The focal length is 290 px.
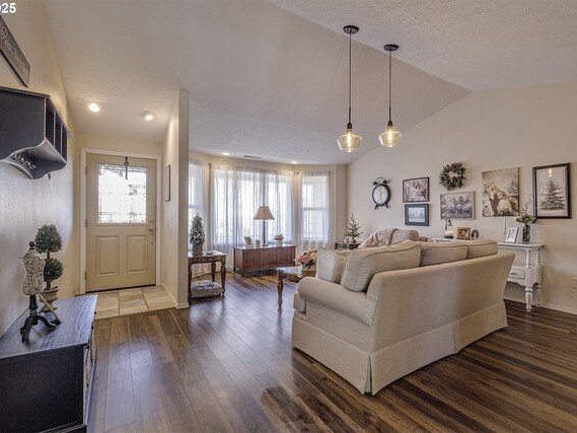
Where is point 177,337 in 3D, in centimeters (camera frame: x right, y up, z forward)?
(-107, -117, 288)

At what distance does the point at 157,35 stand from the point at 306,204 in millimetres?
4819

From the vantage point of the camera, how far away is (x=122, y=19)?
2.64 metres

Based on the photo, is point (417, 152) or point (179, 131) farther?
point (417, 152)

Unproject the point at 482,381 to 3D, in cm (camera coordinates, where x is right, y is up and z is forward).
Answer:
(140, -119, 210)

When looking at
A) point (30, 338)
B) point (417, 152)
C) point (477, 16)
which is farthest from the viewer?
point (417, 152)

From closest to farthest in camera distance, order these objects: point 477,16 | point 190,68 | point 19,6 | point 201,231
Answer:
point 19,6, point 477,16, point 190,68, point 201,231

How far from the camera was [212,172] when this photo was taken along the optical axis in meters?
6.01

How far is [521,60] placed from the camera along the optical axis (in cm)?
306

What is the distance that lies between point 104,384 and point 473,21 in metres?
3.99

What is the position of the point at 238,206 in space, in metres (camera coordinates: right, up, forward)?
(-1.05, 0.21, 6.28)

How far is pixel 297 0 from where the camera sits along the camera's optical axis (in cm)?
233

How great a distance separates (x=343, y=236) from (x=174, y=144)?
4.51m

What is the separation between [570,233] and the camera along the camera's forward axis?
3575 mm

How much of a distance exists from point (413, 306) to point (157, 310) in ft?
9.74

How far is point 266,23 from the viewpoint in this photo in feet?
9.41

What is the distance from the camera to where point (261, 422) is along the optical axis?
170 cm

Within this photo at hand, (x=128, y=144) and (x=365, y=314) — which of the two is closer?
(x=365, y=314)

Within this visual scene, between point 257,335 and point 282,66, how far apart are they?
119 inches

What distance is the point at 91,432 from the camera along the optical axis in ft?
5.36

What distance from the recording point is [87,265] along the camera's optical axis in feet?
14.5

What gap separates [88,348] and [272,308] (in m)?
2.18

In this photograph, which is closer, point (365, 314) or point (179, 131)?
point (365, 314)
